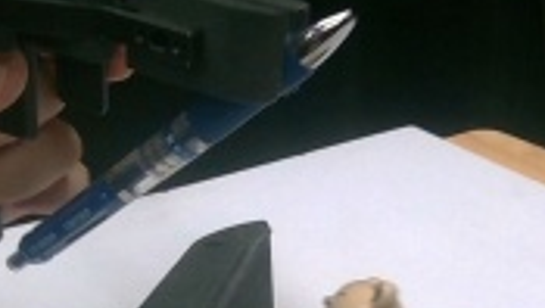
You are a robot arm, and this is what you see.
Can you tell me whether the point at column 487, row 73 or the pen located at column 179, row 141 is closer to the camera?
Closer: the pen located at column 179, row 141

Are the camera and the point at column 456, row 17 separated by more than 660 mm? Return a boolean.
true

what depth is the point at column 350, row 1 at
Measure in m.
I'd estimate 1.403 m.

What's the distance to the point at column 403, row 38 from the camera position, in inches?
58.4 in.

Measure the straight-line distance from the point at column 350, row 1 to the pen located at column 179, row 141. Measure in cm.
It's about 125.8 cm.

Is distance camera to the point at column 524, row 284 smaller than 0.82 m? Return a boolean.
true

